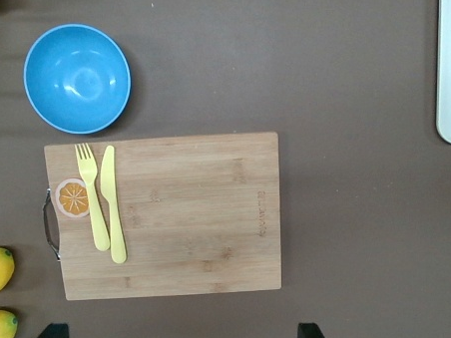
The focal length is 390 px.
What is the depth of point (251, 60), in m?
0.531
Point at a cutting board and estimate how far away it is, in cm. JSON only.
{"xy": [200, 208], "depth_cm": 55.7}
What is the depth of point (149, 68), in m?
0.532
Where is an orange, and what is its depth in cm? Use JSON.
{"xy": [71, 196], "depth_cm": 55.0}
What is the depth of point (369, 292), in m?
0.598
